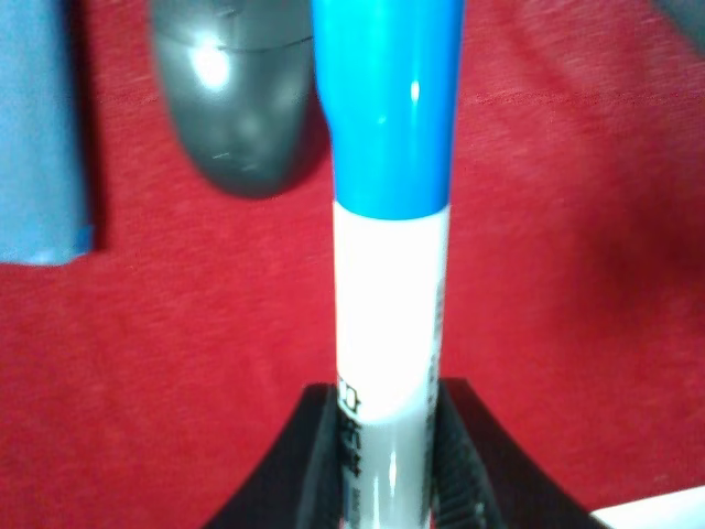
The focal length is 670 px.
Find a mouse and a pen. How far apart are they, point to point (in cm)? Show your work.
Mouse: at (234, 60), depth ≈ 22.0 cm
Pen: at (388, 54), depth ≈ 7.6 cm
Gap across the image ≈ 6.0 cm
Depth gap = 22.0 − 7.6 = 14.4 cm
Total distance = √(gap across the image² + depth gap²) = √(6.0² + 14.4²) = 15.6 cm
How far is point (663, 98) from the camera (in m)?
0.248
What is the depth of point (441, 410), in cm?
10.5
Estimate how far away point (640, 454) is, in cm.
29.7
